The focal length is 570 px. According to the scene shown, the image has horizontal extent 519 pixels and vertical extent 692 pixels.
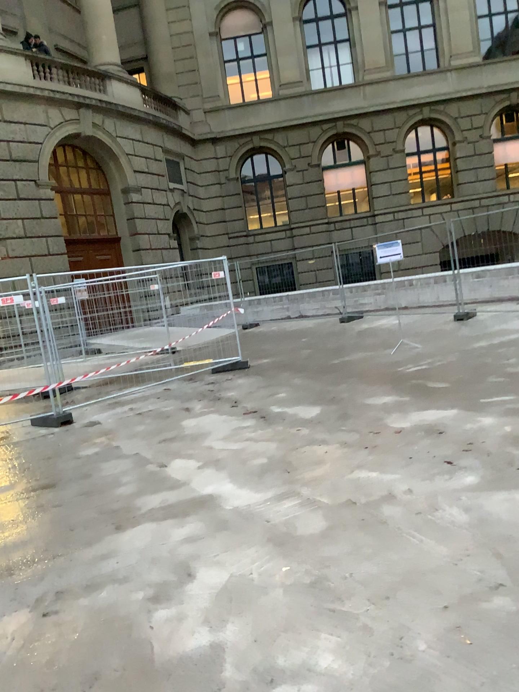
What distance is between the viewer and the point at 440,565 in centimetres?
262

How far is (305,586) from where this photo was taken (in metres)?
2.63

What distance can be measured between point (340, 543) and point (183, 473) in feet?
6.22

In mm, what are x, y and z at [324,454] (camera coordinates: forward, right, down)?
(4527, 522, 913)

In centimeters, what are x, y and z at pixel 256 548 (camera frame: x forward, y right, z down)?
(308, -1, 113)

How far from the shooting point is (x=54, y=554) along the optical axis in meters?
3.42

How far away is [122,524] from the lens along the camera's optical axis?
3.70m

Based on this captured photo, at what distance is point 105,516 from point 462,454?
98.2 inches

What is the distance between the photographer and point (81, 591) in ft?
9.52

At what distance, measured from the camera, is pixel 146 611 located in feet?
8.56

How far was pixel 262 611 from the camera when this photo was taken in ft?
8.14

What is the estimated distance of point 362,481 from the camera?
383cm

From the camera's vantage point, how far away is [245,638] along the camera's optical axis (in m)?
2.31

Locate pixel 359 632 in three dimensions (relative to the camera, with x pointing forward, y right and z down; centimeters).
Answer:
(222, 39, 114)
